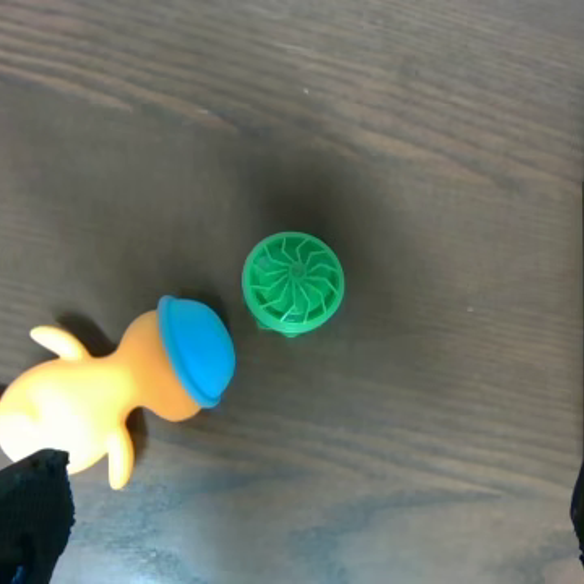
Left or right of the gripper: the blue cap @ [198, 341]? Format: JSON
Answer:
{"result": "left"}
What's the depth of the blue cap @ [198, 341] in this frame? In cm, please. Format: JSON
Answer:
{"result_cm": 23.1}
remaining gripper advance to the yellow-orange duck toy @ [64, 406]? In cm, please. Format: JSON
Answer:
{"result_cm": 10.0}
